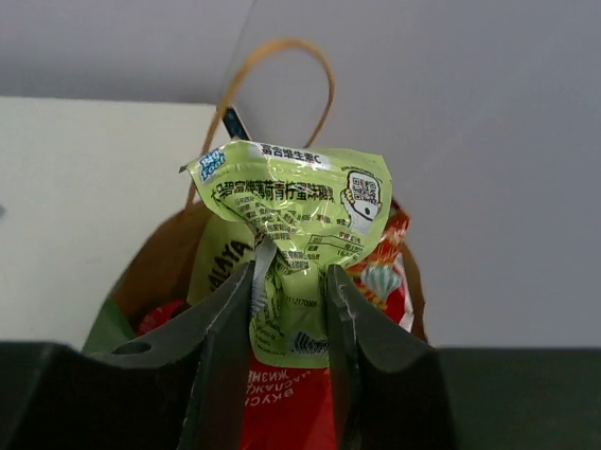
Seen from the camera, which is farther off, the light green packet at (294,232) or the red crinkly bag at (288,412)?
The red crinkly bag.
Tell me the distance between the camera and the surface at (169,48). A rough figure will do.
64 centimetres.
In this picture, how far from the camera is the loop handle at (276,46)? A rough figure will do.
59 centimetres.
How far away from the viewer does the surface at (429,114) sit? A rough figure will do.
43 centimetres.
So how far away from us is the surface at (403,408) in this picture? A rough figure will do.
5 centimetres.
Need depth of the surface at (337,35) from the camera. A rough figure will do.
52 centimetres.
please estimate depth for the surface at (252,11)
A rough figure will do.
64 centimetres.
